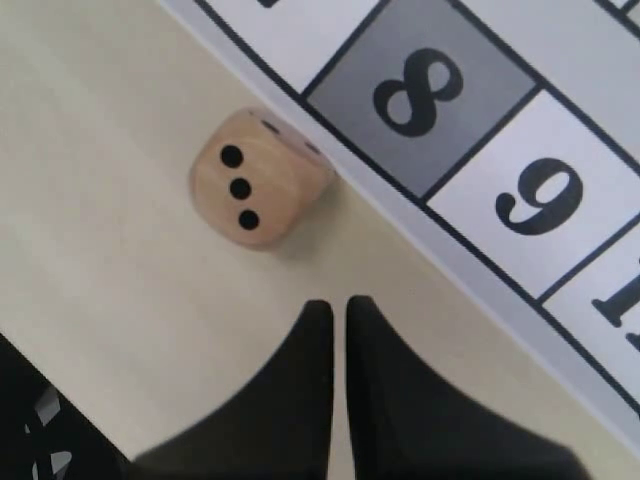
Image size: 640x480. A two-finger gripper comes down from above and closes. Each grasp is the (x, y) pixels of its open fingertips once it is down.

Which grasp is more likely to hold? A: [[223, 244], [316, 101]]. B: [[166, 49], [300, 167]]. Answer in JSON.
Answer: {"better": "A", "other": "finger_hits_object"}

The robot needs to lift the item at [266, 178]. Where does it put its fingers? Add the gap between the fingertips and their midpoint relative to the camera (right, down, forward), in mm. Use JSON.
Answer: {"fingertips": [[191, 117], [338, 231]], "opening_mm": 53, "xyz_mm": [-15, -13, 142]}

